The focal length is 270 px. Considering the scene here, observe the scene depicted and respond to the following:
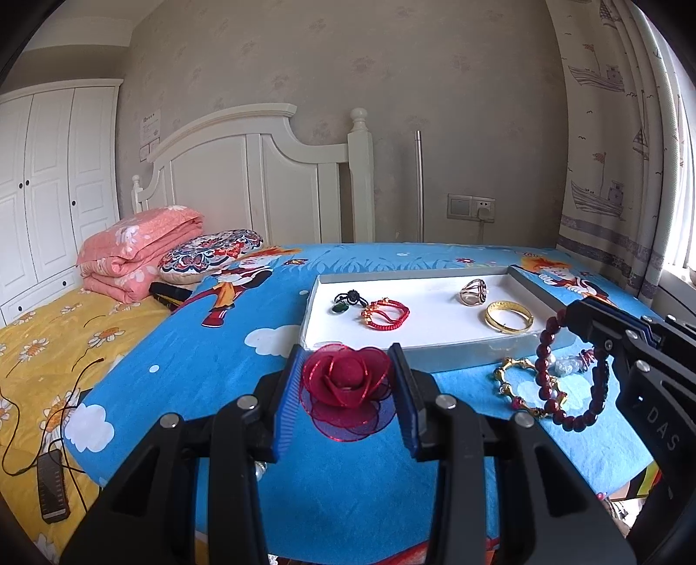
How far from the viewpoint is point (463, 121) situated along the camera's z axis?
74.0 cm

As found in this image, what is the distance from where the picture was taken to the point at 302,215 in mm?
1003

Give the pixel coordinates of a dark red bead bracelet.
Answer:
(565, 373)

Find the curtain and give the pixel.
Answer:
[617, 144]

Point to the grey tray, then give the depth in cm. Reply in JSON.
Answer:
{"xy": [470, 352], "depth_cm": 20.7}

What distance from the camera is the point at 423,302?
0.330m

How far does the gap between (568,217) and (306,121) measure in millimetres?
975

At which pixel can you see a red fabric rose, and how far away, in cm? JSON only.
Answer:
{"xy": [348, 383], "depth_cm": 10.2}

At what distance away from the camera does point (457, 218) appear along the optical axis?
0.877 metres

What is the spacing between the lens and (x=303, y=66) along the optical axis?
81.0 cm

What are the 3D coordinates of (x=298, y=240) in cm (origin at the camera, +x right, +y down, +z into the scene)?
(-19.3, -18.4, 104.8)

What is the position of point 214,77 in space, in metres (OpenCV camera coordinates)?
(-0.668, -1.056, 0.919)

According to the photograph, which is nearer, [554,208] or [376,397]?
[376,397]

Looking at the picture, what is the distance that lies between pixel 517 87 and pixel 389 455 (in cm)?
110.4

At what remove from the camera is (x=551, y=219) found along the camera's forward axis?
2.468 ft

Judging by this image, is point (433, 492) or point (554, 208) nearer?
point (433, 492)

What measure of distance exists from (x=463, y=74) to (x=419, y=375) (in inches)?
41.14

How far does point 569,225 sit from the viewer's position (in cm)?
54.8

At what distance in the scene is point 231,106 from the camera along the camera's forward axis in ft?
3.153

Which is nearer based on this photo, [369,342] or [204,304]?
[369,342]

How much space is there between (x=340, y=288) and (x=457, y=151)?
2.459 feet

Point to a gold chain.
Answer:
[522, 386]
